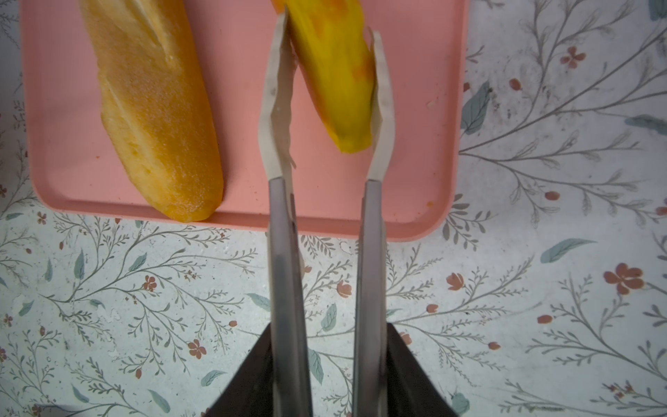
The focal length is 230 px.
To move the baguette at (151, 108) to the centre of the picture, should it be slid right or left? right
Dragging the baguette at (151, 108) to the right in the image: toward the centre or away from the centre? toward the centre
